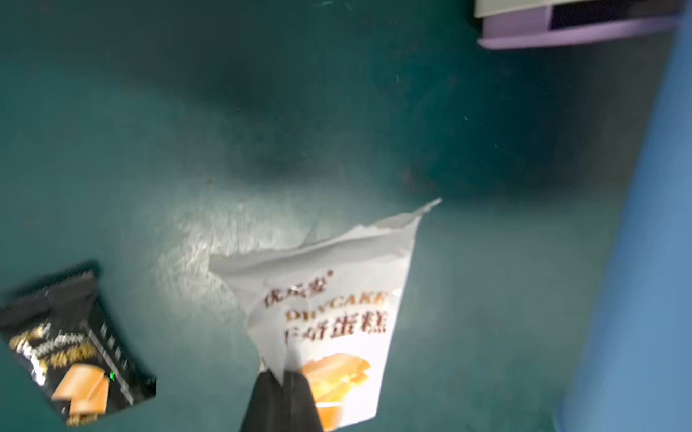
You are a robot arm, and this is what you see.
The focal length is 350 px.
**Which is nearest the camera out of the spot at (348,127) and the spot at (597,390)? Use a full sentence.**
Of the spot at (348,127) and the spot at (597,390), the one in front from the camera's view is the spot at (597,390).

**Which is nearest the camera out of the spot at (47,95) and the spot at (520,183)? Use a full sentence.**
Of the spot at (47,95) and the spot at (520,183), the one in front from the camera's view is the spot at (47,95).

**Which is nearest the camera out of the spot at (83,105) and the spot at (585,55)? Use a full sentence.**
Of the spot at (83,105) and the spot at (585,55), the one in front from the camera's view is the spot at (83,105).

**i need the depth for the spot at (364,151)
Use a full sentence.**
From the lens, the spot at (364,151) is about 18.3 centimetres away.

